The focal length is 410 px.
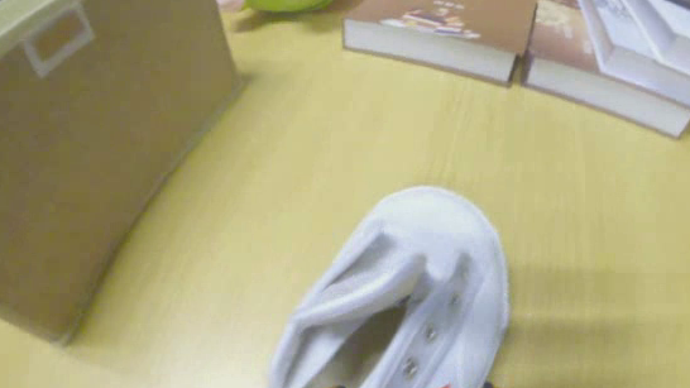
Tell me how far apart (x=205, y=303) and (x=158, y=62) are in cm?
17.9

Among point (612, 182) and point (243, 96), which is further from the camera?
point (243, 96)

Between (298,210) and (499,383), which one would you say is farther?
(298,210)

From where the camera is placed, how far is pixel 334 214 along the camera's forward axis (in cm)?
26.1

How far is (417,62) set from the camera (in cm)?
36.9

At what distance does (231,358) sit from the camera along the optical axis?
20.2 cm

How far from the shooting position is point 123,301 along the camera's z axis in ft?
0.744

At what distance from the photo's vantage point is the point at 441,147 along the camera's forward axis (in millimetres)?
297

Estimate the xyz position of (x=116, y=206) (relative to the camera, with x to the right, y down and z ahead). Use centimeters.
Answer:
(-15.5, 0.5, 24.9)

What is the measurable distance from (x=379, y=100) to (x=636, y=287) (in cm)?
25.4

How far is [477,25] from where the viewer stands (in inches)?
13.90

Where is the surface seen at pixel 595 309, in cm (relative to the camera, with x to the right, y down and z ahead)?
(14.8, 7.7, 20.5)

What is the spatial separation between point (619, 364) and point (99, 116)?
348mm

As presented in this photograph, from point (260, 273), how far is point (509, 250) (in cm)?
15.1

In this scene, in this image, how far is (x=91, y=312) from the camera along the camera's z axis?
223 mm

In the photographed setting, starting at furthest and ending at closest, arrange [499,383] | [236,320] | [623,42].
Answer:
[623,42] > [236,320] > [499,383]

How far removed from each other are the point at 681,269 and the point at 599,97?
196 mm

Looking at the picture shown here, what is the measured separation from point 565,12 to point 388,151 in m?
0.329

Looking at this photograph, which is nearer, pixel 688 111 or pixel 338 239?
pixel 338 239

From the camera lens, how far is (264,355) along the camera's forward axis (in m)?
0.202

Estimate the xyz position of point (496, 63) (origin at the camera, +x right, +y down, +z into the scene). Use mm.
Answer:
(128, -137, 337)

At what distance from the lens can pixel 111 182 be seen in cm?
23.9

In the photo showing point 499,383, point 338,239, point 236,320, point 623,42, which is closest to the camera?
point 499,383
